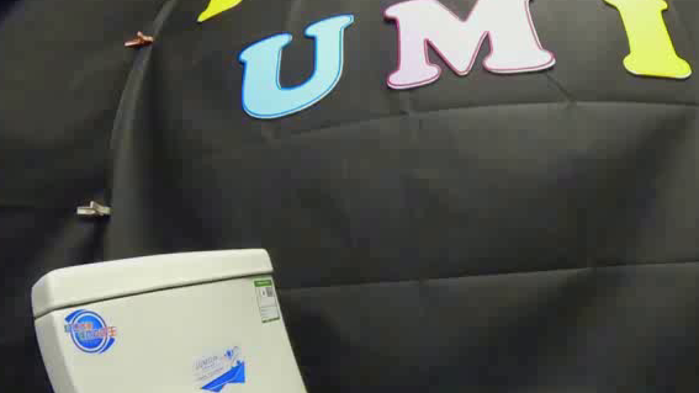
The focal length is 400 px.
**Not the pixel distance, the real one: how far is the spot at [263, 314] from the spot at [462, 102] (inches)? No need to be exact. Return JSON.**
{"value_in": 24}

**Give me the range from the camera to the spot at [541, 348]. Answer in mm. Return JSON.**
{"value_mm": 637}

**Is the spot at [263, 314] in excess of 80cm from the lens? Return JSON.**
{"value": false}

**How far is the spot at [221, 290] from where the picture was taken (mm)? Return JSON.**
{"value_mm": 454}

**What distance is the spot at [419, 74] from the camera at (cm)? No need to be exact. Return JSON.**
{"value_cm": 85}

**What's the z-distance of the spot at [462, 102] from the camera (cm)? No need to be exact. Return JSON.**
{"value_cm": 80}

